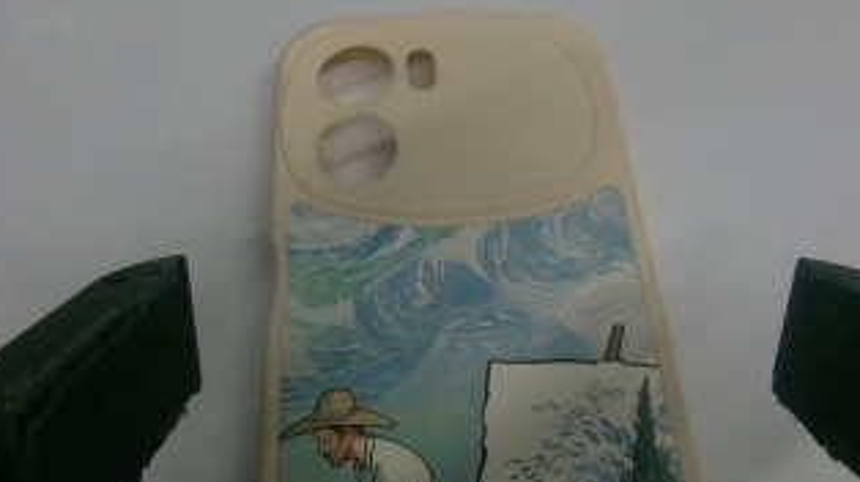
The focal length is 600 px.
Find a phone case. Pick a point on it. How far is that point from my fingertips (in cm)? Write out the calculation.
Where the fingertips would meet: pixel (483, 278), depth: about 11.4 cm
Phone case: pixel (477, 436), depth: about 11.6 cm
Ahead = object depth - fingertip depth = 11.6 - 11.4 = 0.2 cm
Right of the fingertips: about -0.1 cm
Down from the fingertips: about 3.1 cm
Straight-line distance = sqrt(ahead^2 + right^2 + down^2) = sqrt(0.2^2 + (-0.1)^2 + 3.1^2) = 3.1 cm
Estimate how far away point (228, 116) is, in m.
0.155
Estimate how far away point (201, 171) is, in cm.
14.9
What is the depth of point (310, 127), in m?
0.143
